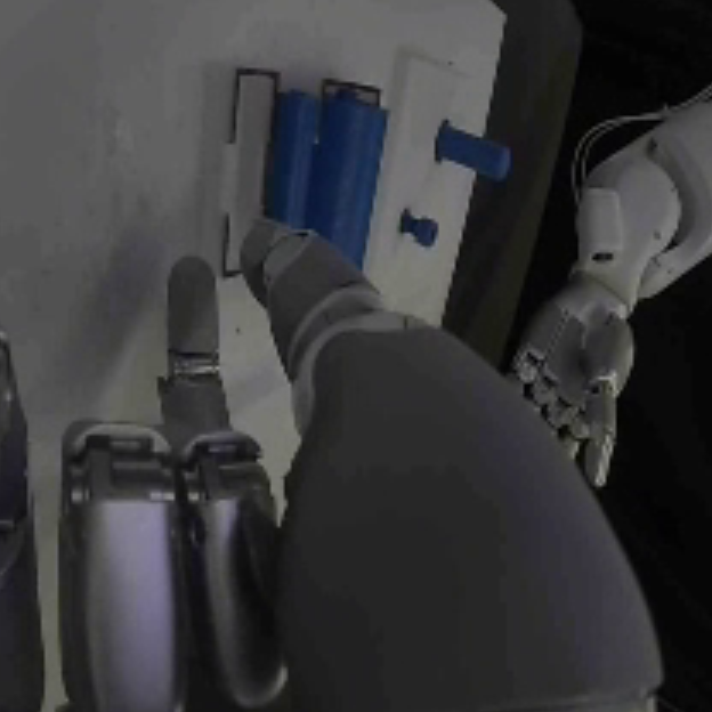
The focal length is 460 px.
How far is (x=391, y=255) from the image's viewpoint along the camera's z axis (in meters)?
0.266

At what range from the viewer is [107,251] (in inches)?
5.00

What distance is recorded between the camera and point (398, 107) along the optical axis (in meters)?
0.221

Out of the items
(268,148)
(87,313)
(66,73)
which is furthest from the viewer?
(268,148)

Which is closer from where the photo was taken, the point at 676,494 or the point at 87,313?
the point at 87,313

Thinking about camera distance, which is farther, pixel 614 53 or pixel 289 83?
pixel 614 53

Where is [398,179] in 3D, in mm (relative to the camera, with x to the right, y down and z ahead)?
(24, -75, 241)

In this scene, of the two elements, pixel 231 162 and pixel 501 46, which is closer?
pixel 231 162

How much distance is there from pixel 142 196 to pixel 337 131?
7.3 cm

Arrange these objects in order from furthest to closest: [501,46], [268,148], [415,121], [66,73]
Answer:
[501,46] > [415,121] > [268,148] > [66,73]

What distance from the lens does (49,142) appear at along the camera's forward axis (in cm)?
10.0

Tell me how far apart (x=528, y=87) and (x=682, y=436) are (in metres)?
0.725

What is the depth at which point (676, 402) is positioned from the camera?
0.823m

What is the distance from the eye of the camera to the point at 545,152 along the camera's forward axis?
0.534m

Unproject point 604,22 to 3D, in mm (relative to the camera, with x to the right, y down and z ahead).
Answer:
(633, -657, 969)

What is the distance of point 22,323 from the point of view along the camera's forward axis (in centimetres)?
10.9

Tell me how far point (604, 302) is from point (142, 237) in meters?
0.411

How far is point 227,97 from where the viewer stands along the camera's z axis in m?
0.145

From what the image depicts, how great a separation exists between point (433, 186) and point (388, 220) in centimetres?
5.2

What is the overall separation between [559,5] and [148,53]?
46.2cm

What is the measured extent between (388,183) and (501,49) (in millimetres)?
175

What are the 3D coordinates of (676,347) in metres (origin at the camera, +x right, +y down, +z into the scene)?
(0.643, -0.018, 0.819)

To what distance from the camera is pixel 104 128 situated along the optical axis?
11.2 cm
